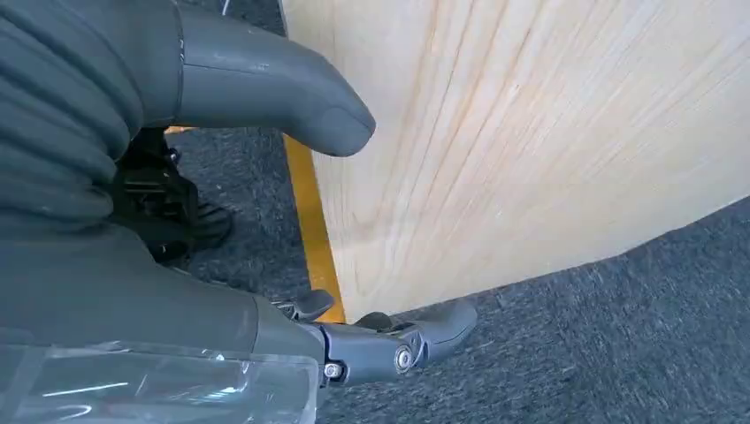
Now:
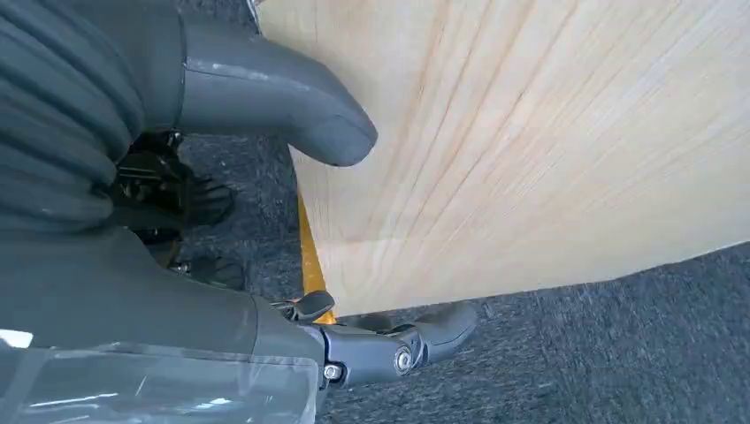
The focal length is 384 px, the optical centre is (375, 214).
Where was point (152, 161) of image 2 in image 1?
[155, 174]
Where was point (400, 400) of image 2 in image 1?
[424, 402]
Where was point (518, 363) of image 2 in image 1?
[538, 349]
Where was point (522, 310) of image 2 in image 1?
[534, 296]
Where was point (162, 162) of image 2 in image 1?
[165, 174]
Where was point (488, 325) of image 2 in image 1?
[503, 315]
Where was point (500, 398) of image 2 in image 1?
[525, 387]
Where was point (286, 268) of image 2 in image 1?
[293, 283]
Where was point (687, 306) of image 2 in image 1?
[696, 272]
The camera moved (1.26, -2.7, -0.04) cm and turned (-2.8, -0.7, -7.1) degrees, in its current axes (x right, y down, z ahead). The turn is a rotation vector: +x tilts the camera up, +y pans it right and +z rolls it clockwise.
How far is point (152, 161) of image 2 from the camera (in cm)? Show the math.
Match in image 1: (155, 174)
Lens distortion: small
With the camera's turn undone = (155, 174) rotated by (2.8, 0.7, 7.1) degrees = (167, 129)
Disparity in y = 129 - 161 = -32 px
Pixels from centre = 129 - 214 = -85 px
Depth = (focal length · move down - pixels from centre · move ahead) / disparity = (384 · (-2.7) - (-85) · (-0.04)) / (-32) = (-1036.8 - 3.4) / (-32) = -1040.2 / (-32) = 32.5 cm
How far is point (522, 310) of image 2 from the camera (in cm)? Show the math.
Match in image 1: (534, 296)
Lens distortion: small
With the camera's turn undone = (534, 296) rotated by (2.8, 0.7, 7.1) degrees = (528, 296)
Disparity in y = 296 - 310 = -14 px
Pixels from centre = 296 - 214 = 82 px
Depth = (focal length · move down - pixels from centre · move ahead) / disparity = (384 · (-2.7) - 82 · (-0.04)) / (-14) = (-1036.8 - (-3.28)) / (-14) = -1033.52 / (-14) = 73.8 cm
